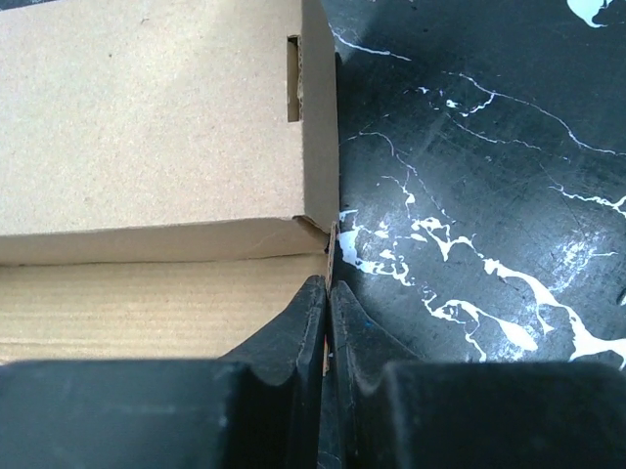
The box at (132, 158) lies roughly 7.9 cm from the fingertips.
